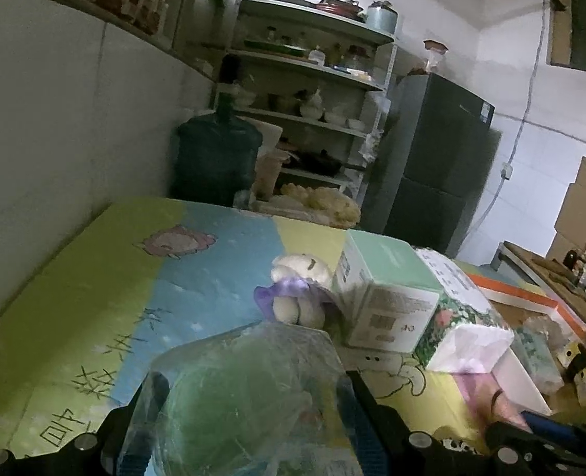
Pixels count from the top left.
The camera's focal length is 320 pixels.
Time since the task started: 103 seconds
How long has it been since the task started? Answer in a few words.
103 seconds
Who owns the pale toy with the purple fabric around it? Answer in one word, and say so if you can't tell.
Unknown
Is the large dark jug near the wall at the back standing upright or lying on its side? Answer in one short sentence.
The jug is standing upright.
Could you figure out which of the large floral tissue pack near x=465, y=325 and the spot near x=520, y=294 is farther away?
the spot near x=520, y=294
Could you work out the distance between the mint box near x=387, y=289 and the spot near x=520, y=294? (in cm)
around 33.9 cm
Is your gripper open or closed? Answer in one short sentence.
My gripper is open, with its fingers spread apart.
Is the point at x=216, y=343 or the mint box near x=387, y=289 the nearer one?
the point at x=216, y=343
